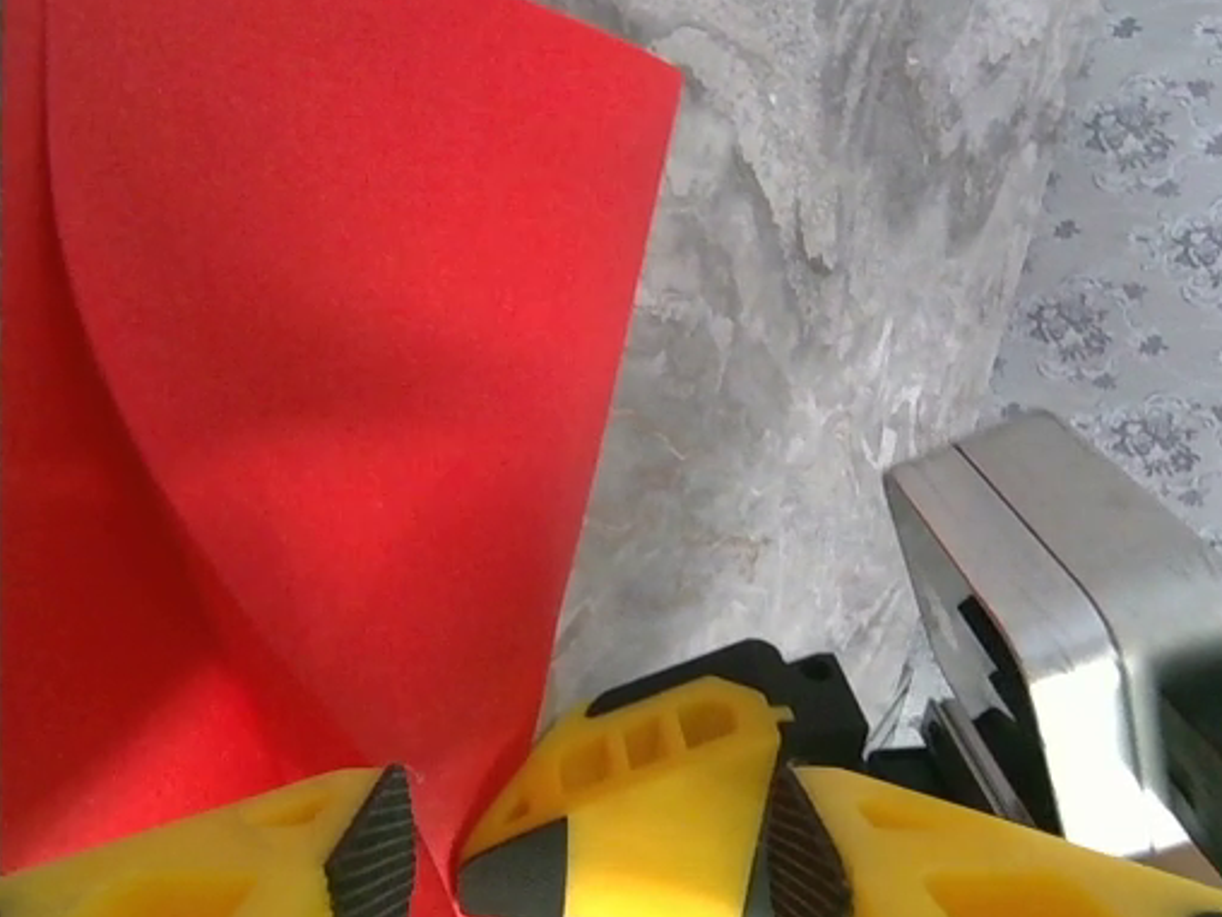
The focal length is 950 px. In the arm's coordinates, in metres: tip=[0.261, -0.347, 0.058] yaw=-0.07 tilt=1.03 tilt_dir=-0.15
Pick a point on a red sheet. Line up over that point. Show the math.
Red sheet: at (333, 186)
Going straight down, the gripper lands at: (283, 666)
Gap right in the picture ~ 0.016 m
Gap up in the picture ~ 0.053 m
Picture right, in the arm's axes = (cos(yaw), sin(yaw)) = (cos(-0.07), sin(-0.07)) = (0.998, -0.070)
Picture up, in the arm's axes = (-sin(yaw), cos(yaw)) = (0.070, 0.998)
Move = gap right * picture right + gap up * picture up = 0.016 * (0.998, -0.070) + 0.053 * (0.070, 0.998) = (0.020, 0.052) m
Target = tip + move = (0.261, -0.347) + (0.020, 0.052) = (0.281, -0.295) m
Length of the move = sqrt(0.020**2 + 0.052**2) = 0.056 m
Lined up already (within 0.02 m)? 0.056 >= 0.02, so no
